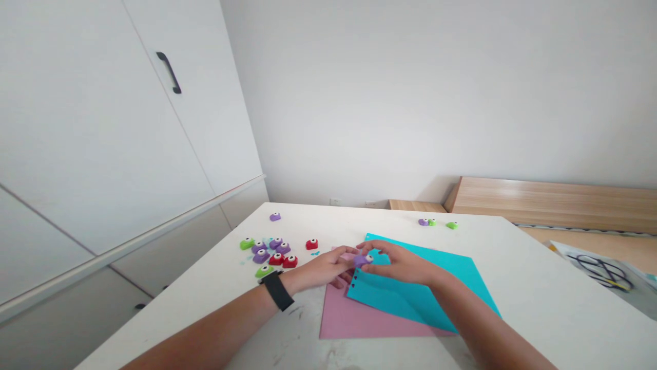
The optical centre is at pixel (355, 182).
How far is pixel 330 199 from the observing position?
1.360m

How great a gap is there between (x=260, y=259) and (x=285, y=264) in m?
0.064

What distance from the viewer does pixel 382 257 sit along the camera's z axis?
318 millimetres

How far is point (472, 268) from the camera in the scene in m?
0.416

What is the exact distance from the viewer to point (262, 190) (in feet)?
3.501

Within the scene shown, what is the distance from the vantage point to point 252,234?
494 mm

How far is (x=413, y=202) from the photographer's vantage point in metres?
1.264

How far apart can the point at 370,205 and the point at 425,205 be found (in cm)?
42.3

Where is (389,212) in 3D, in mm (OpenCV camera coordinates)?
(134, 156, 635)

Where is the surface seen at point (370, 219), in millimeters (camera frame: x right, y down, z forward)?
(52, 180, 593)

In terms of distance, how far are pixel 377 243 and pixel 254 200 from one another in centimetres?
95.9

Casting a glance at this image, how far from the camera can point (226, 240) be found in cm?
46.2

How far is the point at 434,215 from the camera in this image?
0.626m

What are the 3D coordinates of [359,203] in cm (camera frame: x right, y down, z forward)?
(2.9, 22.8, 131.9)

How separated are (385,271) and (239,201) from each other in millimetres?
931

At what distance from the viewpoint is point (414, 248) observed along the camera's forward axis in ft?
1.541
